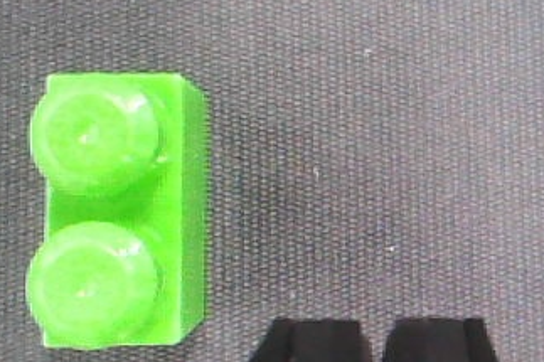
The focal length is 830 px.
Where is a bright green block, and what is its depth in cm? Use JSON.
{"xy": [118, 140], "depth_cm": 18.0}
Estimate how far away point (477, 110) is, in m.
0.229
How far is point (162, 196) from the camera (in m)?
0.191
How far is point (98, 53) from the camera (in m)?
0.227
